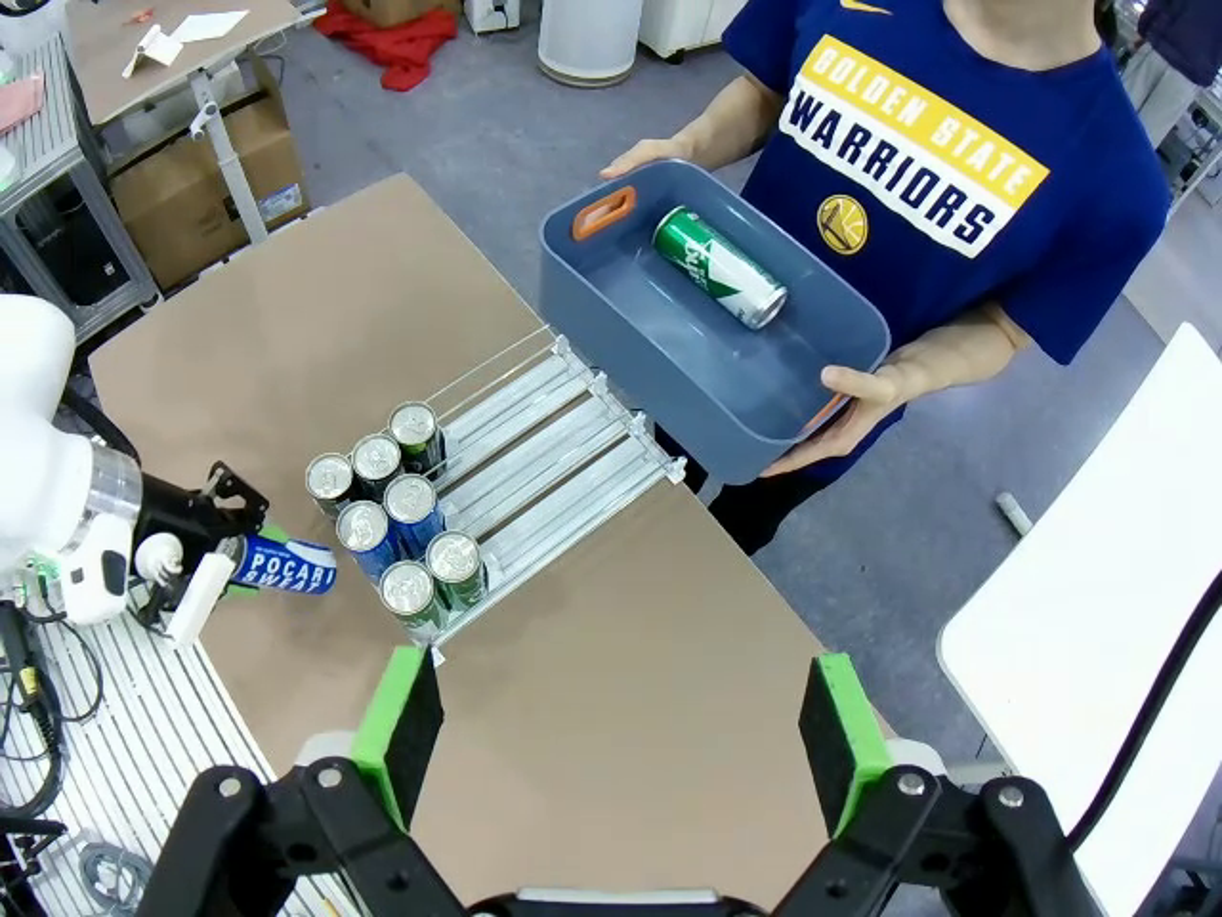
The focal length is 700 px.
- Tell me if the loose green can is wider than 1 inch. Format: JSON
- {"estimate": true}
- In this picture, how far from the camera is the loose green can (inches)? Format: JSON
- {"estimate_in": 26}
